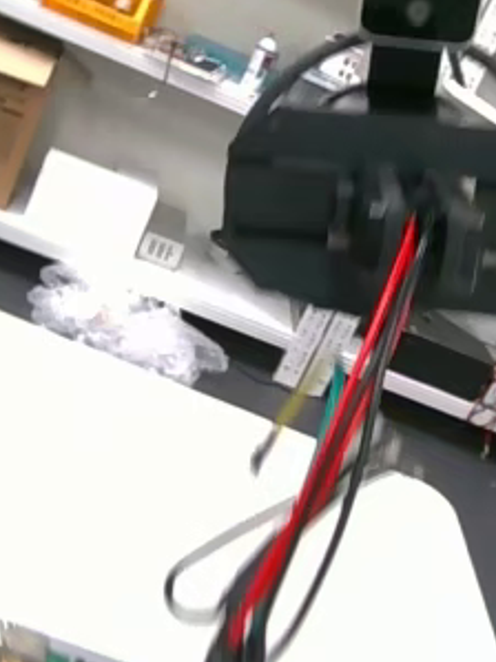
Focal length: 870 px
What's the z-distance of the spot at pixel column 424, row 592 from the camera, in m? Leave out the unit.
0.917
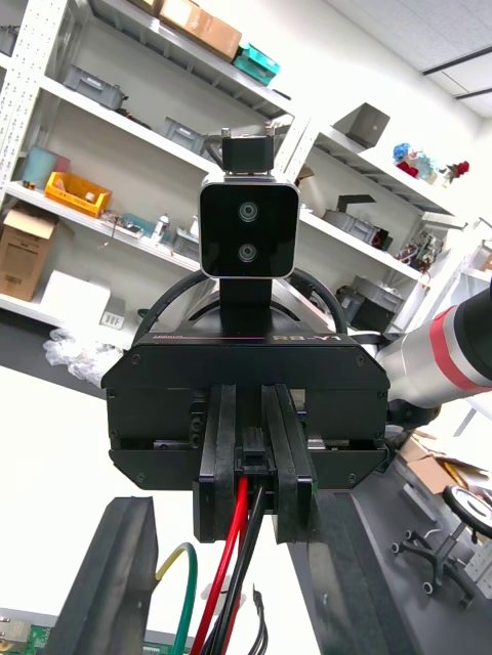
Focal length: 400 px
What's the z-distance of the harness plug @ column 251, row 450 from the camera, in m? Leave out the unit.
0.124
